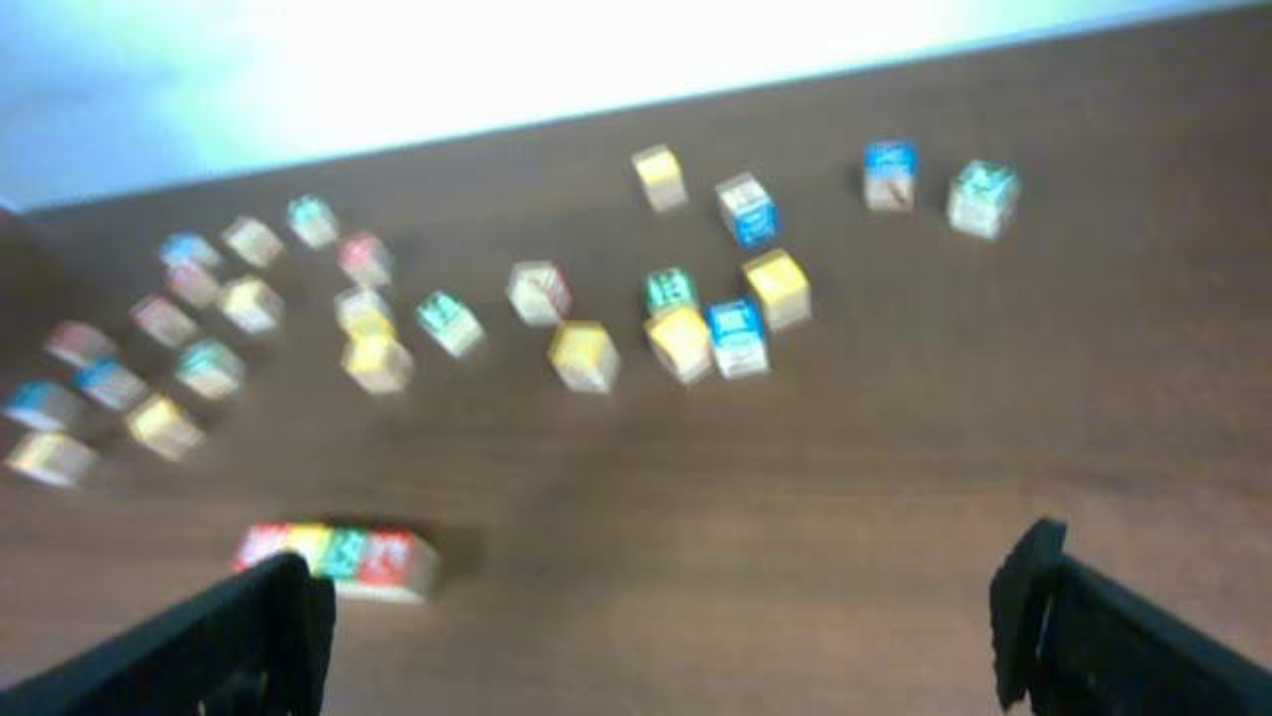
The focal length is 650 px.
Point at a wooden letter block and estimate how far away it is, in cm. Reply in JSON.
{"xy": [581, 355], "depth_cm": 42.7}
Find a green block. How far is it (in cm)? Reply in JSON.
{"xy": [668, 285], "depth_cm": 44.9}
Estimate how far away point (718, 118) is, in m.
0.605
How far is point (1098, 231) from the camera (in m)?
0.419
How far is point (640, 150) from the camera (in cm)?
60.8
